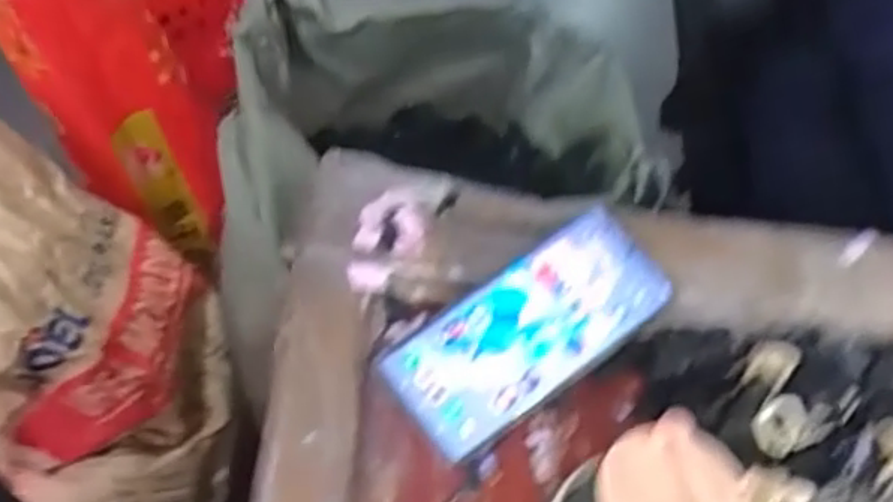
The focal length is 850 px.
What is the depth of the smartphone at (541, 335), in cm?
47.6
